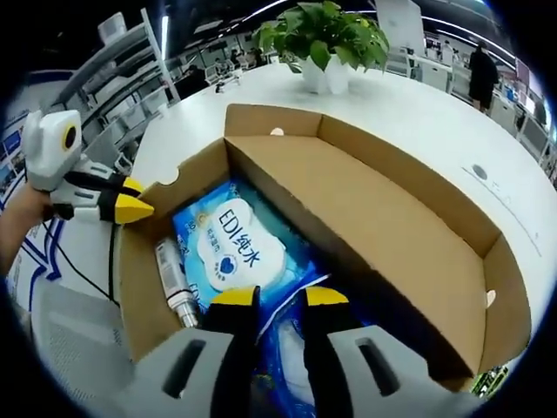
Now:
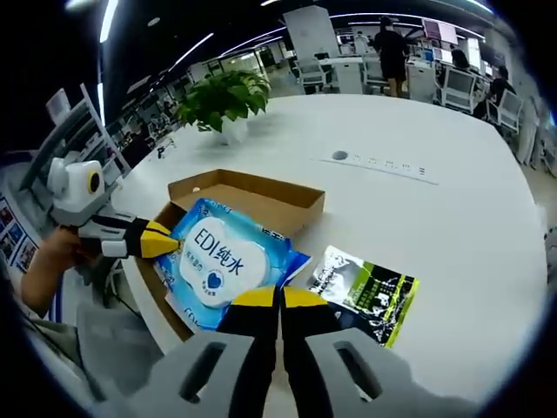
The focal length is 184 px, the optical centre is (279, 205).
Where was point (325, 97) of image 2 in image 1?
[434, 90]
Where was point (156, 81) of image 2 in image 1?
[227, 28]
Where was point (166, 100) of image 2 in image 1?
[235, 49]
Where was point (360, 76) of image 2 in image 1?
[446, 85]
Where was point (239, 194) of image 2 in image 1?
[364, 171]
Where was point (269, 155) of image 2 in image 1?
[389, 127]
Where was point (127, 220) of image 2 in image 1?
moved
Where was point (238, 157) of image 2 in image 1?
[339, 112]
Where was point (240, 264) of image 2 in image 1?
moved
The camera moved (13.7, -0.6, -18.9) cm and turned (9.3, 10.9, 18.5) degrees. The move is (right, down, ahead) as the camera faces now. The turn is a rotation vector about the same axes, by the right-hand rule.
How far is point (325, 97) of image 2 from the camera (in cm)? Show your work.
Match in image 1: (434, 90)
Lens distortion: too large to triangulate
Estimated depth ≈ 81.3 cm
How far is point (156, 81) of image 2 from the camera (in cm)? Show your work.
Match in image 1: (227, 28)
Lens distortion: too large to triangulate
Estimated depth ≈ 415.8 cm
